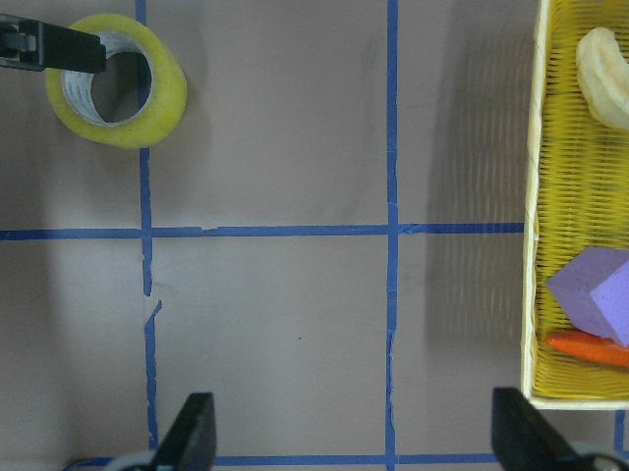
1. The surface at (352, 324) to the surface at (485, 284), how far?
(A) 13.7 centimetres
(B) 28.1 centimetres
A
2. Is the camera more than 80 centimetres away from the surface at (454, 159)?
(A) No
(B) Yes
A
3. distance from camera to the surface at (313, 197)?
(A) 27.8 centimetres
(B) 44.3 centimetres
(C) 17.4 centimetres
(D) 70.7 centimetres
B
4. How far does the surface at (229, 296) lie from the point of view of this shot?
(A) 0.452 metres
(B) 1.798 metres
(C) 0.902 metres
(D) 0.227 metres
A
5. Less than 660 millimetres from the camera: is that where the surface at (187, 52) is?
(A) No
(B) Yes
B
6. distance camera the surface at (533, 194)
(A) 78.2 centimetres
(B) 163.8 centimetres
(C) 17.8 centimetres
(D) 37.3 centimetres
D
